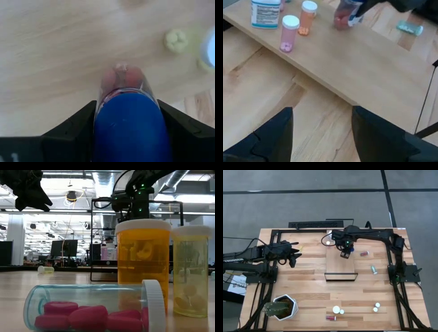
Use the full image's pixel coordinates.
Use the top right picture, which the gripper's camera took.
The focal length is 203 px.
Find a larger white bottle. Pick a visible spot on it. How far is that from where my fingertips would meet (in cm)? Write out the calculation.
Where the fingertips would meet: pixel (322, 115), depth: about 11.0 cm
Larger white bottle: pixel (265, 2), depth: about 33.1 cm
Forward = object depth - fingertip depth = 33.1 - 11.0 = 22.1 cm
Right of the fingertips: about -7.3 cm
Down from the fingertips: about -14.7 cm
Straight-line distance = sqrt(forward^2 + right^2 + down^2) = sqrt(22.1^2 + (-7.3)^2 + (-14.7)^2) = 27.5 cm
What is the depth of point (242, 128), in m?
0.307
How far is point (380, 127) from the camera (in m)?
0.077
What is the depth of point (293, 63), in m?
0.350
